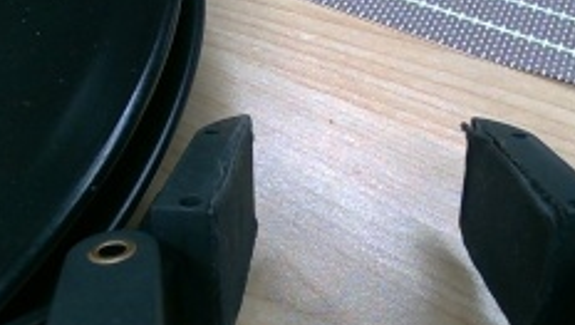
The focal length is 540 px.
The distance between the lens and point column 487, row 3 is 15.1 cm.
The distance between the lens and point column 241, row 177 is 8.8 cm.
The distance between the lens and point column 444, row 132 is 12.9 cm.
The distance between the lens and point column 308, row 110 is 13.5 cm.
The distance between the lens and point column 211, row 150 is 8.6 cm.
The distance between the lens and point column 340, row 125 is 13.2 cm.
